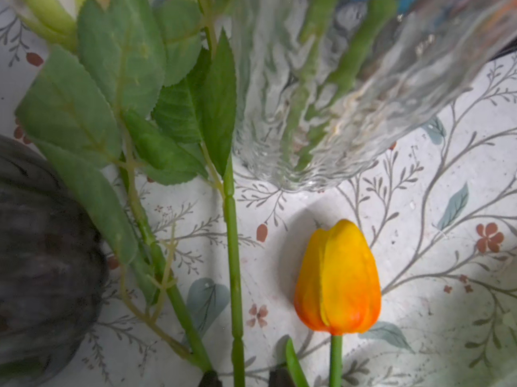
[request] To avoid the orange tulip at x=337, y=300, does the gripper go right or left? Format: JSON
[reply] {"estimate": "left"}
[request] If the goal is to move the gripper toward the stem at x=334, y=382, is the correct sideways direction left or right? Format: JSON
[reply] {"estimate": "right"}
[request] To put the stem at x=334, y=382 at the orange tulip at x=337, y=300, which way in the frame must it move? Answer with up or down. Format: JSON
[reply] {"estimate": "up"}
